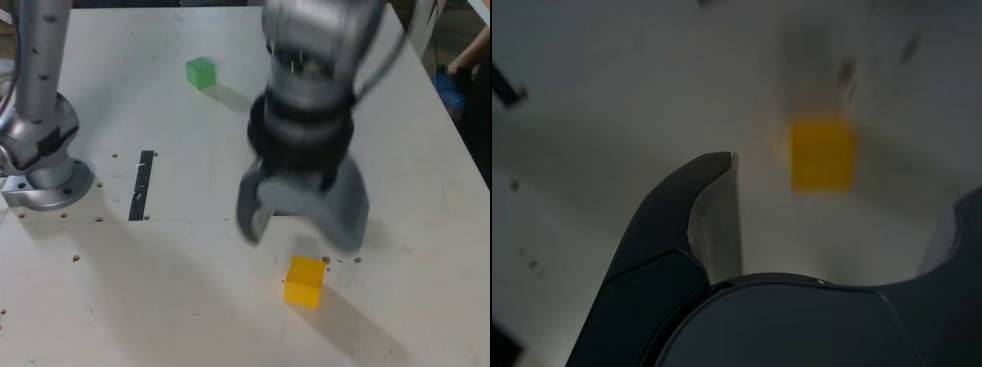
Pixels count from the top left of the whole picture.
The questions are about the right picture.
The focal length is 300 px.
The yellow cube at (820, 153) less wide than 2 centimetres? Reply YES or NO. NO
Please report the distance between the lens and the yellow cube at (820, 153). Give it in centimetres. About 19.6 centimetres from the camera.
